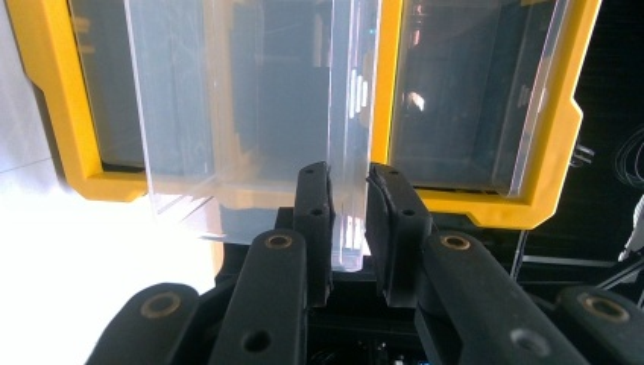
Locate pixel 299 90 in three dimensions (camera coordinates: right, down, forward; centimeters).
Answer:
(-1.1, -4.6, 16.7)

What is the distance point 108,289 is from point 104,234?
0.048 m

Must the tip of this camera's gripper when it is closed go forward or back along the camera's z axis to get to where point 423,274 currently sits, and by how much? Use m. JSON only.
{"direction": "back", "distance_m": 0.038}

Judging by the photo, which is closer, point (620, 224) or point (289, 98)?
point (289, 98)

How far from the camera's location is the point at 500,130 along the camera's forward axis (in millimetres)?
198

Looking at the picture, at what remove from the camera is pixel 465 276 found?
62 millimetres

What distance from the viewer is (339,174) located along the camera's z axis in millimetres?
112

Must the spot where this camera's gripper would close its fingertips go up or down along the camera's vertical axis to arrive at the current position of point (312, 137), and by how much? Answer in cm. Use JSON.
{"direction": "up", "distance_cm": 3.0}

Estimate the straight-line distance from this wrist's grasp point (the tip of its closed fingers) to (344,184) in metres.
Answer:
0.006

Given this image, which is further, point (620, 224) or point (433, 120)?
point (620, 224)

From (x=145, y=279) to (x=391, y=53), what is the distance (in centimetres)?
30.4

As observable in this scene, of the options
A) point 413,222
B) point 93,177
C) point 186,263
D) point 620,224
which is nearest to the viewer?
point 413,222

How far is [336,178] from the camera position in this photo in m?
0.112

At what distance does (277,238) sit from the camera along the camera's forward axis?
75 mm

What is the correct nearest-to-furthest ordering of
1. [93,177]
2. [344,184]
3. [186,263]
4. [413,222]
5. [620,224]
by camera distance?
[413,222]
[344,184]
[93,177]
[186,263]
[620,224]

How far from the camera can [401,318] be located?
4.052 feet

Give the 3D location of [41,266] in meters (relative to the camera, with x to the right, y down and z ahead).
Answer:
(-0.181, 0.055, 0.212)

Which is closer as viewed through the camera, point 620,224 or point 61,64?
point 61,64

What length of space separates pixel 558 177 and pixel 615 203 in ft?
4.562

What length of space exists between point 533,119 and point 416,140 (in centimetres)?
6.4

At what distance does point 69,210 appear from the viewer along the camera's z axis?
229mm

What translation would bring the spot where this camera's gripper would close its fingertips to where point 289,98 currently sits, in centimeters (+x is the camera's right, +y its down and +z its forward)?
(-2.5, -4.9, 5.6)

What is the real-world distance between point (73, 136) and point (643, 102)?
4.370 feet

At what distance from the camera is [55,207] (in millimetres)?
218

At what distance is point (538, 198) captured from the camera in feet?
0.625

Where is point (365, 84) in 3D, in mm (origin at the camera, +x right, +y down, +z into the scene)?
(13, -30, 100)
